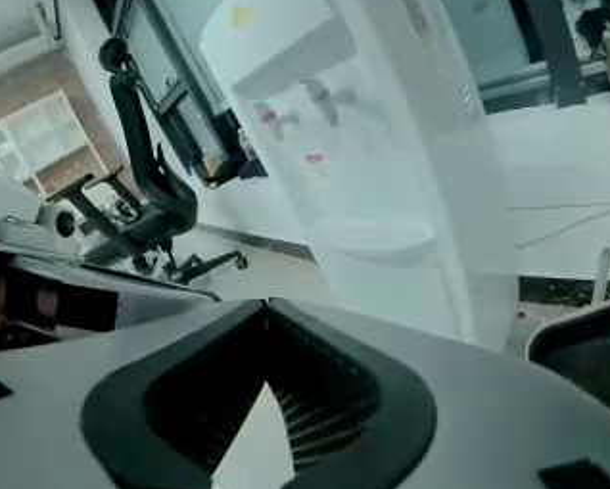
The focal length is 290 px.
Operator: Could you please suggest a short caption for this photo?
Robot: Tilted indoor view from a gripper camera
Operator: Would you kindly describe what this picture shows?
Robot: The picture shows a tilted view of a room with a white water dispenser, a black office chair to its left, and part of a gripper in the foreground.
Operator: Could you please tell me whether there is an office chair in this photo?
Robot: Yes, a black one.
Operator: Depth to the dispenser seen at (376, 148), please. Give it in inches. Just the number.
Robot: 13.9
